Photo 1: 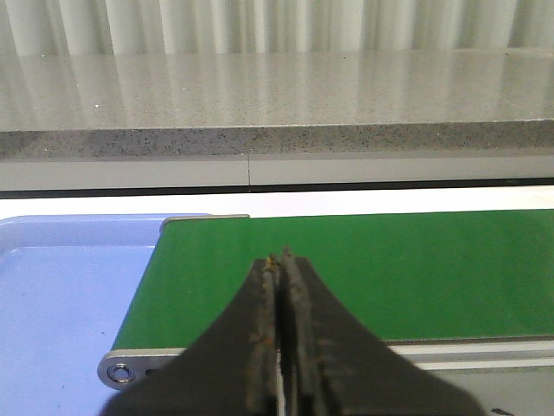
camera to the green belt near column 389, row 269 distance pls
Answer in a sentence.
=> It's about 30.9 centimeters away.
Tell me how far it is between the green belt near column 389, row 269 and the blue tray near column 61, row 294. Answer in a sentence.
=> My estimate is 29.4 centimeters.
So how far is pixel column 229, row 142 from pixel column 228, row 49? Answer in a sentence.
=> I get 55.8 centimeters.
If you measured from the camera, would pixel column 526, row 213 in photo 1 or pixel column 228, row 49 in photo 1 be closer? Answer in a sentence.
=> Pixel column 526, row 213 in photo 1 is nearer.
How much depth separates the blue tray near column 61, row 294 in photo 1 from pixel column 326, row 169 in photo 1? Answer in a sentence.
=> The gap is 18.5 centimeters.
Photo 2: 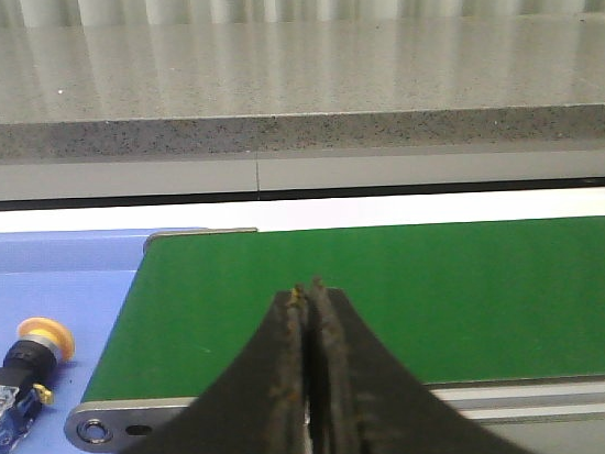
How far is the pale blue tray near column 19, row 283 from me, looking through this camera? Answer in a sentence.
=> It's 44.9 centimeters away.
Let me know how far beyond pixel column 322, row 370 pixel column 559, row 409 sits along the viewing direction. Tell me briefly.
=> Just about 16.3 centimeters.
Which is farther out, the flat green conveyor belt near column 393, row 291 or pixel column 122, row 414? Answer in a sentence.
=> The flat green conveyor belt near column 393, row 291, it's more distant.
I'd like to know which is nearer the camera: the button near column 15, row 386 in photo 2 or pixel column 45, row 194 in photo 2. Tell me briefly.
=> Looks like the button near column 15, row 386 in photo 2.
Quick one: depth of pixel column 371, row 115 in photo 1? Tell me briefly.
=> Approximately 57.0 centimeters.
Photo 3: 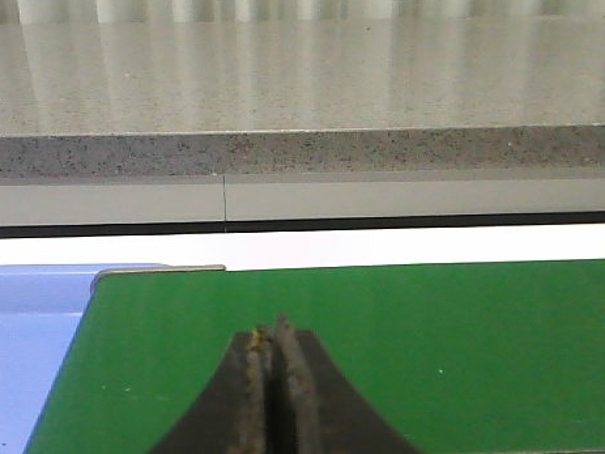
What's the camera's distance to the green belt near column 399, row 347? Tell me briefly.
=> 31.3 centimeters from the camera.
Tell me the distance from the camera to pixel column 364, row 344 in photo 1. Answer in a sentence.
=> Its depth is about 7.4 centimeters.
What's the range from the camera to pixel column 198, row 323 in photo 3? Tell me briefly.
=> Approximately 32.9 centimeters.
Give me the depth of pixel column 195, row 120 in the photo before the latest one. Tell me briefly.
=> Roughly 53.3 centimeters.
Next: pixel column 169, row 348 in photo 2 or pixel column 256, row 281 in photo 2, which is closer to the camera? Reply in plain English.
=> Pixel column 169, row 348 in photo 2, by the look of it.
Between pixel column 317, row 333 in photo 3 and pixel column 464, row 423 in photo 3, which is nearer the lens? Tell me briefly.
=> Pixel column 464, row 423 in photo 3, it seems.
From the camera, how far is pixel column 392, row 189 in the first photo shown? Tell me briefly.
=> Looks like 58.5 centimeters.
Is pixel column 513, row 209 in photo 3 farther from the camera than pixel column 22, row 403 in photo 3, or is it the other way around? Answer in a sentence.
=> The farther one is pixel column 513, row 209 in photo 3.
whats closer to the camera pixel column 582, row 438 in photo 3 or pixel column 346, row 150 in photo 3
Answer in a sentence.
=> Pixel column 582, row 438 in photo 3 is the nearer one.
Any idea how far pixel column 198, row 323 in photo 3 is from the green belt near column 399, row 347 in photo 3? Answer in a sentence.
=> The distance is about 10.2 centimeters.
